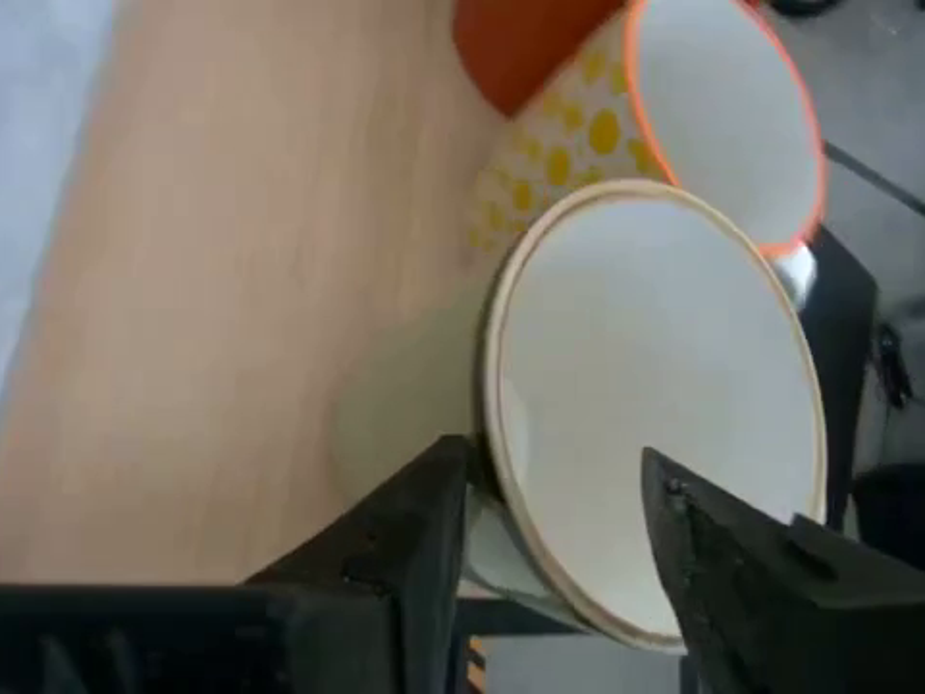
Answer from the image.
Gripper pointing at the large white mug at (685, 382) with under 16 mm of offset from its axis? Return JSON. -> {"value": false}
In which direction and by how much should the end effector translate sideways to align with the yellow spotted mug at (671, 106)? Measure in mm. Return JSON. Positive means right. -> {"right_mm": 47}
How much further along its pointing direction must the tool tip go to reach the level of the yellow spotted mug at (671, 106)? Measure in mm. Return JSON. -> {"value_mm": 110}
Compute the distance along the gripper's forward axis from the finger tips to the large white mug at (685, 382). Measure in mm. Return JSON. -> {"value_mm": 44}
